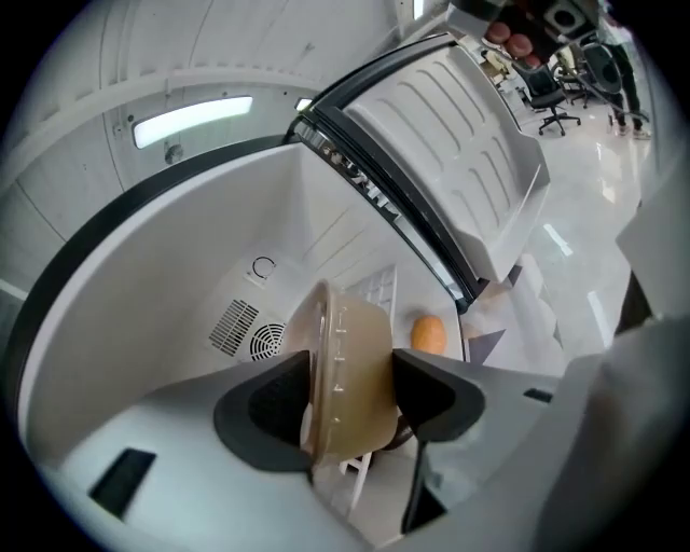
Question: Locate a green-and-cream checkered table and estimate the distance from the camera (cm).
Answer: I can't see the green-and-cream checkered table here.

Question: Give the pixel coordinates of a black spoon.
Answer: I'd need a view that shows the black spoon, and this one doesn't.

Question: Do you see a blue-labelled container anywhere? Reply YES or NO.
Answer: NO.

